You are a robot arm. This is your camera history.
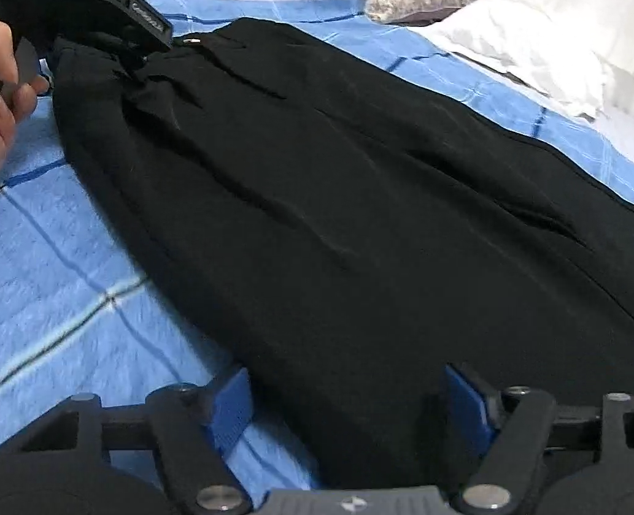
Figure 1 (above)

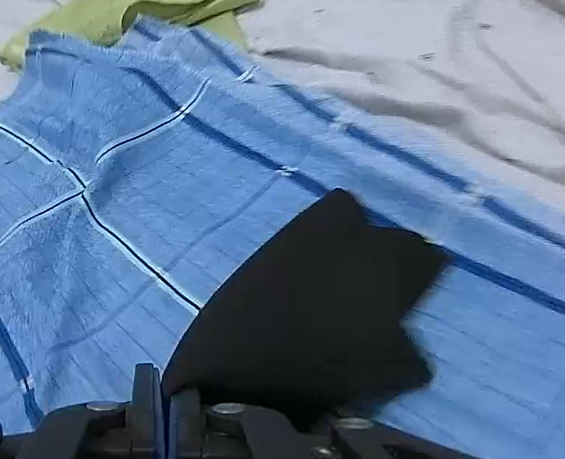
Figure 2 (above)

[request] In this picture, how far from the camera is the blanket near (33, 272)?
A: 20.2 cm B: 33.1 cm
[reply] B
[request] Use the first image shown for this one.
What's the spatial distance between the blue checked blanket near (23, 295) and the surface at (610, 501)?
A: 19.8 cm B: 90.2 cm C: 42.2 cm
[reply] A
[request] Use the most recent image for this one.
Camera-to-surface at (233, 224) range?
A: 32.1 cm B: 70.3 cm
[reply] A
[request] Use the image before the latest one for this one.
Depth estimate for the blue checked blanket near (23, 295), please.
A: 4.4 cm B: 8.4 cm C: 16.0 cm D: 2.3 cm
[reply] C
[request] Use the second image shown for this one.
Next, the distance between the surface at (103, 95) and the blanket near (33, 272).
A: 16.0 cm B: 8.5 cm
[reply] A
